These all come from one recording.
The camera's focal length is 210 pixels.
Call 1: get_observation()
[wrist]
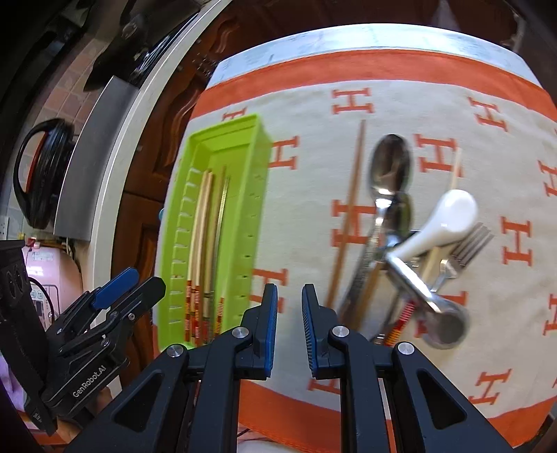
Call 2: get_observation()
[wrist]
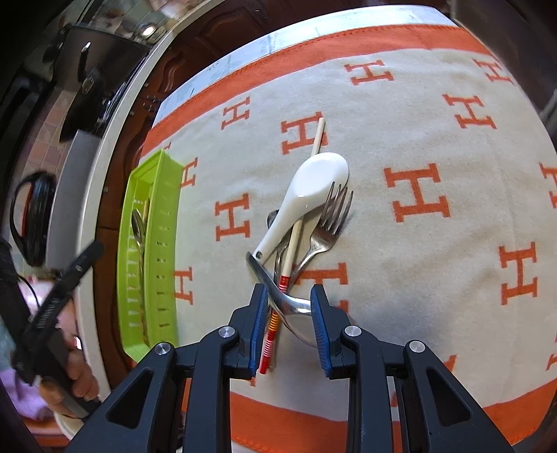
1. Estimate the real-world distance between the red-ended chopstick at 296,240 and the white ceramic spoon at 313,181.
1.9 in
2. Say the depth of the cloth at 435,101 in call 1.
6.2 in
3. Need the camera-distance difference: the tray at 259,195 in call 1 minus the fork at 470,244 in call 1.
3.4 in
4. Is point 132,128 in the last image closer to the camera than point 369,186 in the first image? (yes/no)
no
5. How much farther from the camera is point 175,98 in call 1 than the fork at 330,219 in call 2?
8.2 in
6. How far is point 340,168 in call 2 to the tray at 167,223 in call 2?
8.5 in
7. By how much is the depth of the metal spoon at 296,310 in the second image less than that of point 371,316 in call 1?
0.9 in
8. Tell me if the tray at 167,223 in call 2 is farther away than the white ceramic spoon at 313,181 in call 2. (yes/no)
yes
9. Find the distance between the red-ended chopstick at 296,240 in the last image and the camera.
6.7 in
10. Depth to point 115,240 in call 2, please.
15.6 in
